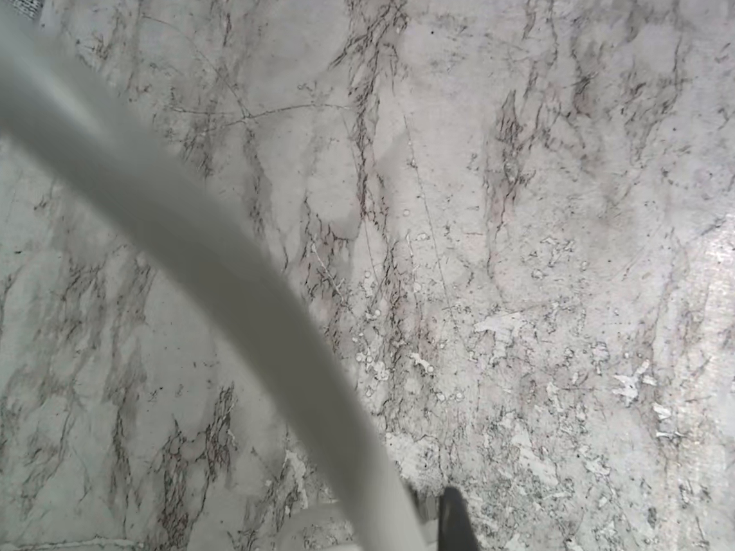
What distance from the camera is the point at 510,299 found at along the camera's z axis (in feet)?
0.968

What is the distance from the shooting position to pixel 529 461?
28.0 cm

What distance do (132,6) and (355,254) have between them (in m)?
0.322

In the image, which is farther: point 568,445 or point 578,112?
point 578,112

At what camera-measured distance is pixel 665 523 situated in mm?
251

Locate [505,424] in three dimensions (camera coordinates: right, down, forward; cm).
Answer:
(9.5, 9.5, 28.7)

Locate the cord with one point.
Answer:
[200,245]

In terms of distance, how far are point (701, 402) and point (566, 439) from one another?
0.282ft

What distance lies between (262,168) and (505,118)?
199 mm

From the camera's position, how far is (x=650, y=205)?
273mm

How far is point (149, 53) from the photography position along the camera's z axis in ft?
1.373

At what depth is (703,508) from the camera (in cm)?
24.6

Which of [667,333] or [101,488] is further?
[101,488]

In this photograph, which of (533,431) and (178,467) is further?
(178,467)

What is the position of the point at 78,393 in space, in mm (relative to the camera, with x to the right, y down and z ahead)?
(-238, 92, 396)

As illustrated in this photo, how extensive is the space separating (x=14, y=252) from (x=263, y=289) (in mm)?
487

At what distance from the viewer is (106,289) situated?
40.1cm

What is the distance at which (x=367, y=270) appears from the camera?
0.330m
